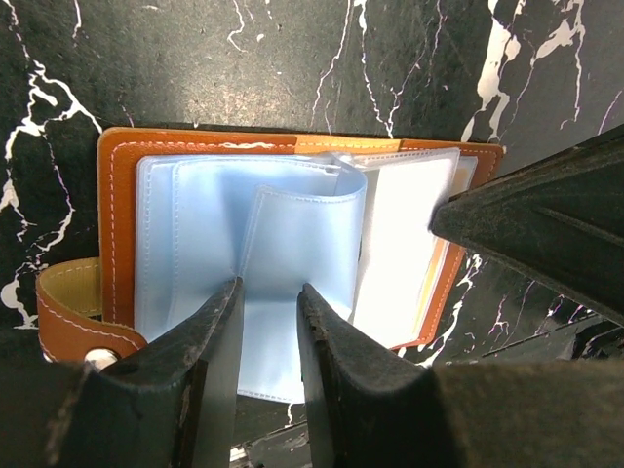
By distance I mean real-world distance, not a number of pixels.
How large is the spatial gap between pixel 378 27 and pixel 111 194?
0.308 ft

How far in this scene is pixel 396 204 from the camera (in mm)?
169

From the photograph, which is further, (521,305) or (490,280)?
(521,305)

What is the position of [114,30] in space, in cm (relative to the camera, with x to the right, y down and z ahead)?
(-4.7, -4.9, 9.6)

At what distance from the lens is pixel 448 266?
208 mm

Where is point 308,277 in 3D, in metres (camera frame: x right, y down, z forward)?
(-0.002, 0.016, 0.160)

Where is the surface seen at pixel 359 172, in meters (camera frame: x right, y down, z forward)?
(0.016, -0.021, 0.148)

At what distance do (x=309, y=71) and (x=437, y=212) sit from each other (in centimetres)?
8.0

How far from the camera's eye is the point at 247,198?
0.443 ft

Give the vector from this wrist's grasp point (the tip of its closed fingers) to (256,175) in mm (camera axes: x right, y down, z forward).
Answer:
(-2, -38, -16)

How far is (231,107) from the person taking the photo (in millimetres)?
120

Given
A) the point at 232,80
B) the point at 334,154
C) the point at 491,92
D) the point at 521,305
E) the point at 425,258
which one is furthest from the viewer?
the point at 521,305

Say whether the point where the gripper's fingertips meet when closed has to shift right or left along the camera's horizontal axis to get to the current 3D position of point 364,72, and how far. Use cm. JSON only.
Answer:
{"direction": "right", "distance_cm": 3.2}

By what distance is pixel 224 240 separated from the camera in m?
0.139

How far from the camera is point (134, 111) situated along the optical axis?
0.353 ft

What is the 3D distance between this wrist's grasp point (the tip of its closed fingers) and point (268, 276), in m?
0.006

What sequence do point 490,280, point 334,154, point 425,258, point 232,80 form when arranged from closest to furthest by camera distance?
point 232,80
point 334,154
point 425,258
point 490,280

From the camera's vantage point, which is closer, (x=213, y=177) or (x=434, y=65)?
(x=213, y=177)

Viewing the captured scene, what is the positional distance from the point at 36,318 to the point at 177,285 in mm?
44

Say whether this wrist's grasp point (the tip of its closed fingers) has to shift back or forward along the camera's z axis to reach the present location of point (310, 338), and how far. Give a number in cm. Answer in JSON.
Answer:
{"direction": "back", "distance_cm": 5.0}

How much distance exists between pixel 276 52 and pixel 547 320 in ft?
0.925

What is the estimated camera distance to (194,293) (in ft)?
0.471

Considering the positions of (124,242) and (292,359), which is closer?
(124,242)

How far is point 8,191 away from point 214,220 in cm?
5.7

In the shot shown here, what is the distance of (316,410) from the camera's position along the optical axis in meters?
0.087

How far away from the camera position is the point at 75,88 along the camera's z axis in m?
0.098

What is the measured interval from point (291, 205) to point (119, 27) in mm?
71
